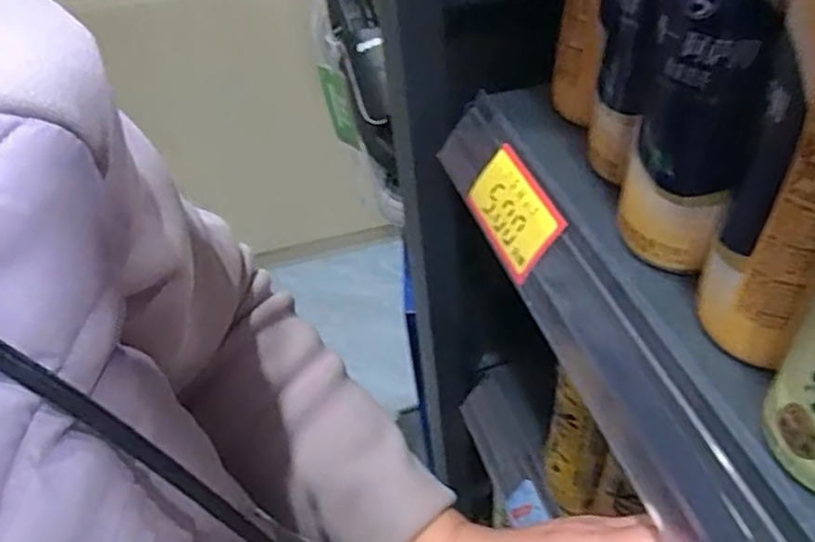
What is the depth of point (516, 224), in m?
0.403
